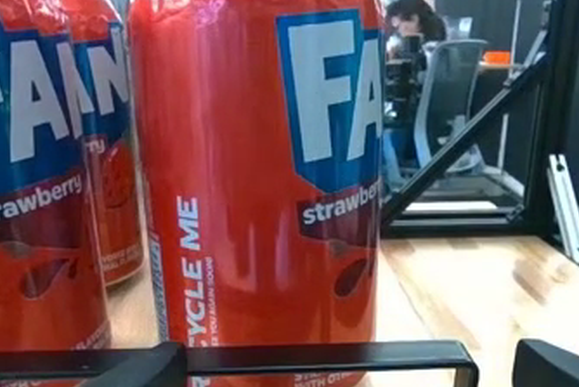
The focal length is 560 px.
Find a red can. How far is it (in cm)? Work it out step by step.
Location: (250, 179)
Edges: (141, 150), (379, 146)
Size in pixels = √((379 − 141)² + (150 − 146)²) = 238 px
Physical size ≈ 5.7 cm
Depth = focal length × physical size ÷ size in pixels = 560 × 5.7 ÷ 238 = 13.4 cm
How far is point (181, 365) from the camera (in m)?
0.102
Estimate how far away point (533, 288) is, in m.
0.591
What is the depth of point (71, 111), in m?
0.147
